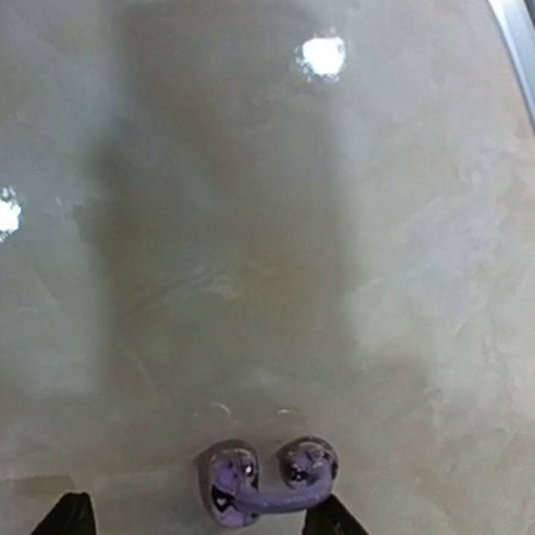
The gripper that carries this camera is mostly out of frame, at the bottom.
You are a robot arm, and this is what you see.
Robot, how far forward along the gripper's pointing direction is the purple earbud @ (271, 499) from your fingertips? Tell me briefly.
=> Close to 1.0 centimeters.
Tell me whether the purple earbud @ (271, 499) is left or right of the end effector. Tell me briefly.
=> For the purple earbud @ (271, 499), it's right.
